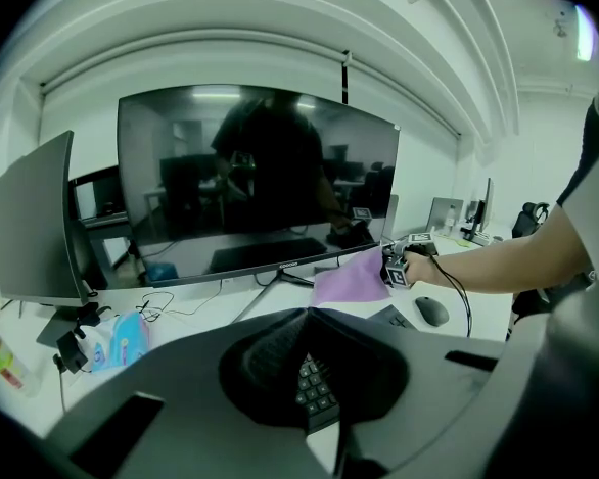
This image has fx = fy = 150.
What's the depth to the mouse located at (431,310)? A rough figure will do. Approximately 34 centimetres.
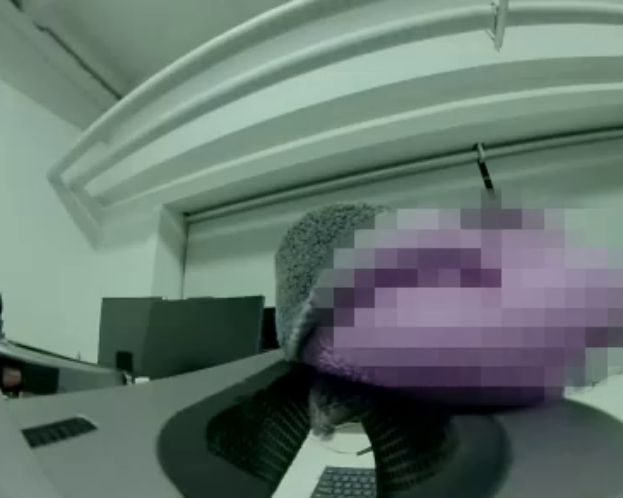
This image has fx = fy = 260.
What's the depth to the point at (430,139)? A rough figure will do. Approximately 104 centimetres.
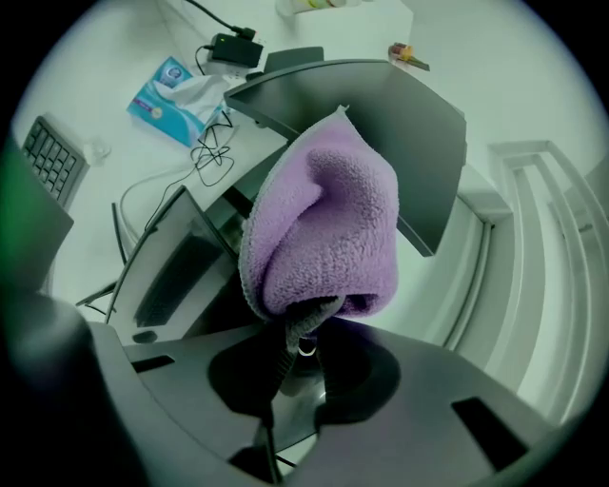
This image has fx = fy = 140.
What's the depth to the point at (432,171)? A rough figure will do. Approximately 15 centimetres.
